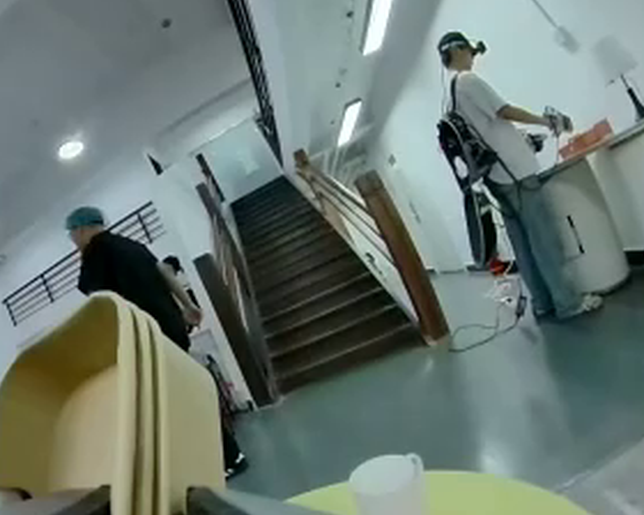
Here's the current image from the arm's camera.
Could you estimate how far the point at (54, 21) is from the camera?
11.6 ft
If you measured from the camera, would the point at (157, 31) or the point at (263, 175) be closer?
the point at (157, 31)
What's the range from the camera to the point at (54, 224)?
20.4 ft
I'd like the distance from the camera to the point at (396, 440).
5.0 ft
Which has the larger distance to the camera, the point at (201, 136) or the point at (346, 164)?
the point at (201, 136)
